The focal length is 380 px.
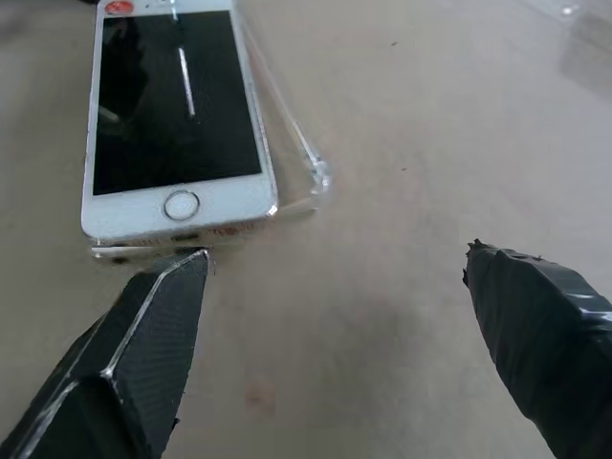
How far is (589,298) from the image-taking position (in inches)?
2.55

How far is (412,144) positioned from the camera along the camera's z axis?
0.147 metres

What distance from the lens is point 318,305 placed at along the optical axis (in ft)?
0.370

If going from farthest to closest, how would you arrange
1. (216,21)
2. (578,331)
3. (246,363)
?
(216,21)
(246,363)
(578,331)

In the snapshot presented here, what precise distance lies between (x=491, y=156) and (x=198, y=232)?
11.5cm

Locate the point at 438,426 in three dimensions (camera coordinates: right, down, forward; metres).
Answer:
(0.035, 0.051, 0.096)

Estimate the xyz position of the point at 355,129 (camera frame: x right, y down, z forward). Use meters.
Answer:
(0.021, -0.039, 0.148)

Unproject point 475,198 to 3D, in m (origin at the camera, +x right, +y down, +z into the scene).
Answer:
(0.064, -0.011, 0.137)

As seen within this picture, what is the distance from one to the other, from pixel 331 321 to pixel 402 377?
0.080 feet

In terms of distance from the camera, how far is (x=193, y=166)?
117 mm

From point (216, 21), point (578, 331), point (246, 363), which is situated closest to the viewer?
point (578, 331)

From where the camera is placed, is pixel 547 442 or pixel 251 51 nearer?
pixel 547 442

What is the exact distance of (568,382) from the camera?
62mm

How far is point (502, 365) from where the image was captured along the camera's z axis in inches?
3.17

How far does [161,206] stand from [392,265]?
0.073m

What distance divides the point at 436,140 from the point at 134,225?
11.5cm

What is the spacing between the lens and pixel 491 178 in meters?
0.142

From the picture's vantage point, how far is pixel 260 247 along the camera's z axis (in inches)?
4.79

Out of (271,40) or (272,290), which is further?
(271,40)

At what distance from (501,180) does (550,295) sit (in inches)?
3.41

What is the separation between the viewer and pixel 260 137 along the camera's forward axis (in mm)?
123

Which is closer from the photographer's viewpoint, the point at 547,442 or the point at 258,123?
the point at 547,442

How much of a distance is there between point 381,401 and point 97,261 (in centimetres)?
9.3
